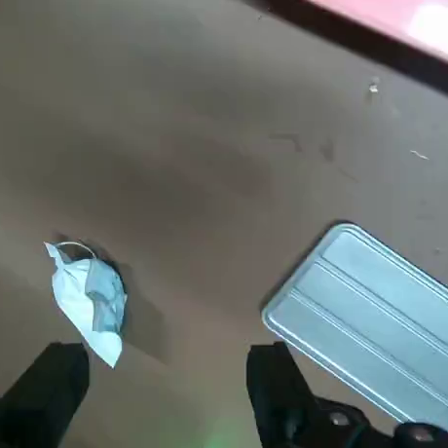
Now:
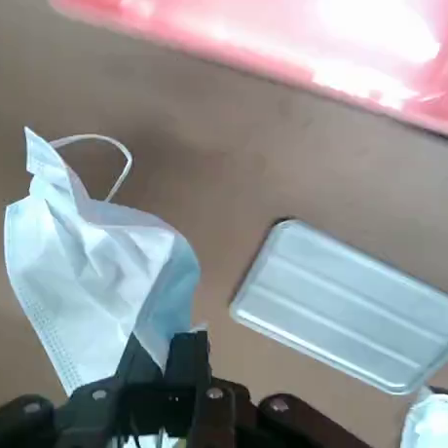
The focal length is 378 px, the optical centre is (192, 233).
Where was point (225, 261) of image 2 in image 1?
[265, 259]
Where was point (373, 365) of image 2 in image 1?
[413, 406]
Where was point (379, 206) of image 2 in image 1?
out of view
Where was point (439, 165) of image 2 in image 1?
out of view
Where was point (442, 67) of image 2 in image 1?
out of view
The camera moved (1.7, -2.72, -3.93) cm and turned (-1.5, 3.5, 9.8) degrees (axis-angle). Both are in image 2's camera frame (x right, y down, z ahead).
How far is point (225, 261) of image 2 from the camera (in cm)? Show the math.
Match in image 1: (265, 259)
Lens distortion: small
Corrected for the turn = (265, 259) rotated by (1.5, -3.5, -9.8) degrees = (244, 238)
Parallax in y = 238 − 261 = -23 px
Pixels from centre = 238 − 233 = 5 px
Depth = (focal length × move down − pixels from centre × move ahead) ÷ parallax = (378 × (-2.72) − 5 × (-3.93)) ÷ (-23) = (-1028.16 − (-19.65)) ÷ (-23) = -1008.51 ÷ (-23) = 43.8 cm
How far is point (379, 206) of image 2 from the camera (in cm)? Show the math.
Match in image 1: out of view, so can't triangulate
Depth ≈ 37.1 cm
